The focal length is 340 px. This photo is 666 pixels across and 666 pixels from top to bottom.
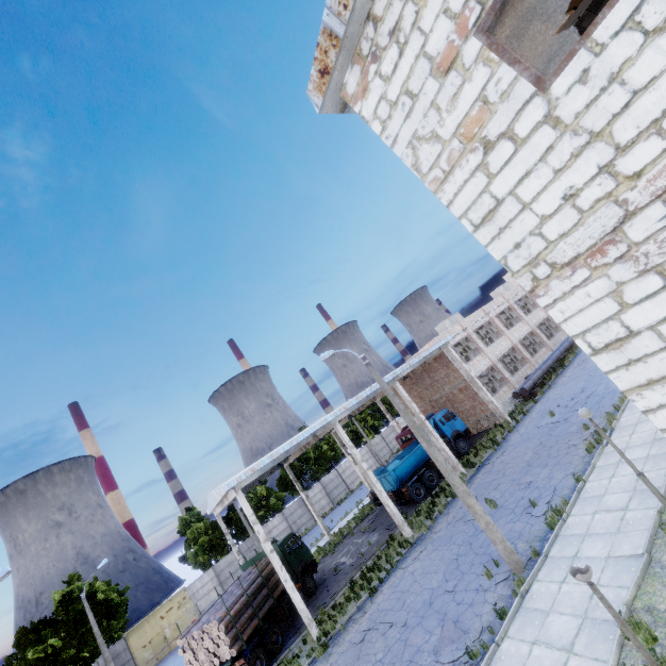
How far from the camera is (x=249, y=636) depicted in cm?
1702

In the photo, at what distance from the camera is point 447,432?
90.3 ft

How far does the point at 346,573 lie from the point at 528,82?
24965 mm

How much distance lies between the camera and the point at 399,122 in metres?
4.65

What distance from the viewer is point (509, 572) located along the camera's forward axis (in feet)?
37.9

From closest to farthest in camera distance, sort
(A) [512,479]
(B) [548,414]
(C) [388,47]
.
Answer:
(C) [388,47], (A) [512,479], (B) [548,414]

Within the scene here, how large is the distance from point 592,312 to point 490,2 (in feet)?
11.1

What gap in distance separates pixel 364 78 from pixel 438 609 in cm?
1589

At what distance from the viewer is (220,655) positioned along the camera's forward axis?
15787 millimetres

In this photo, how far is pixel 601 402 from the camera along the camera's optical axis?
63.1 ft

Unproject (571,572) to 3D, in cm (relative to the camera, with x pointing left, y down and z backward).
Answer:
(-362, 364, -520)

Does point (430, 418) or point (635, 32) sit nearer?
point (635, 32)

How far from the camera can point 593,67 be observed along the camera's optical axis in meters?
3.07

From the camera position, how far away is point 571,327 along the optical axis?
13.1 ft

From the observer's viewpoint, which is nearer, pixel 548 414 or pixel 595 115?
pixel 595 115

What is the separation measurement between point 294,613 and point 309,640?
480 centimetres

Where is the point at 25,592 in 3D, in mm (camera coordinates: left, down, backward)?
(69761, 58696, -76878)

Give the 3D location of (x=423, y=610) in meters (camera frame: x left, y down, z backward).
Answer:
(-3.42, 10.43, -12.86)

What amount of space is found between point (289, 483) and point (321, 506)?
544 cm

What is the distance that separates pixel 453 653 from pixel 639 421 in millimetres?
12192

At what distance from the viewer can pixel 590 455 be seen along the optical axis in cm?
1494

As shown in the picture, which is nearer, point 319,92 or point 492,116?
point 492,116

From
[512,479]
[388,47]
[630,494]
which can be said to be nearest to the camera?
[388,47]
